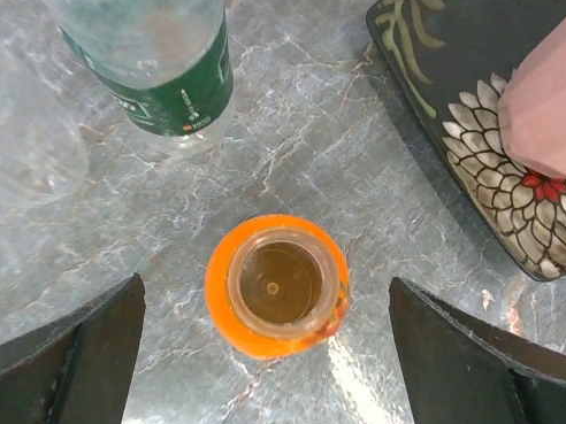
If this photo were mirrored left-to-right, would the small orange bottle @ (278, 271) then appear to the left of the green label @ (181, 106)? yes
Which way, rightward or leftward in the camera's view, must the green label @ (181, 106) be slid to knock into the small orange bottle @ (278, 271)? rightward
